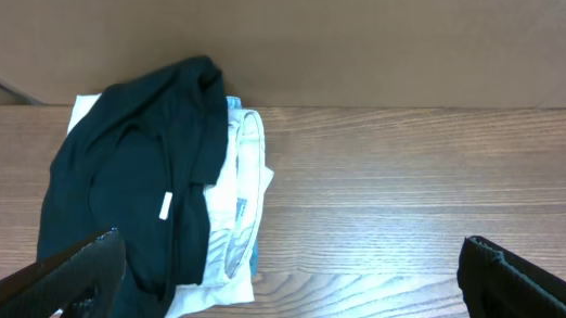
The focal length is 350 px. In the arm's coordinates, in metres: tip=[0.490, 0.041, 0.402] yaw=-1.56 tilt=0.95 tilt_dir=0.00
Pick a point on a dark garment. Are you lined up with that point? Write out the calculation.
Dark garment: at (131, 188)
Going straight down, the gripper lands at: (287, 298)
Offset right in the image: about -0.168 m
Offset up in the image: about 0.100 m
Image right, in the arm's axes = (cos(yaw), sin(yaw)) = (cos(-1.56), sin(-1.56)) = (0.011, -1.000)
Image up, in the arm's axes = (-sin(yaw), cos(yaw)) = (1.000, 0.011)
Move = offset right * image right + offset up * image up = -0.168 * (0.011, -1.000) + 0.100 * (1.000, 0.011) = (0.098, 0.169) m
Target = tip + move = (0.490, 0.041) + (0.098, 0.169) = (0.588, 0.210) m
Length of the move = sqrt(0.098^2 + 0.169^2) = 0.195 m
Lined up (within 0.02 m)? 0.195 >= 0.02, so no
